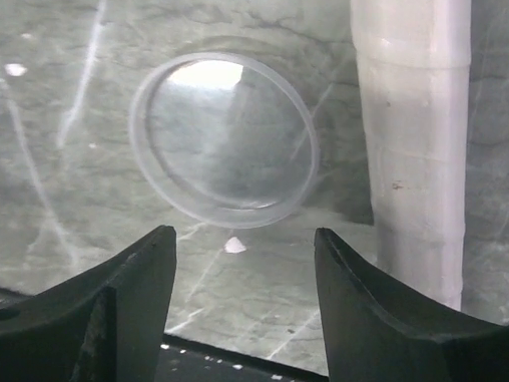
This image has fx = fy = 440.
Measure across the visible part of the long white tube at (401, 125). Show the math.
True span ≈ 2.4 cm
Edge pixels: (364, 125), (466, 125)
Apparent span = 466 − 364 = 102 px
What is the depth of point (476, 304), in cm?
16.8
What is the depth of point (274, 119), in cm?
14.5
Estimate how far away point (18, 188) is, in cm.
19.3
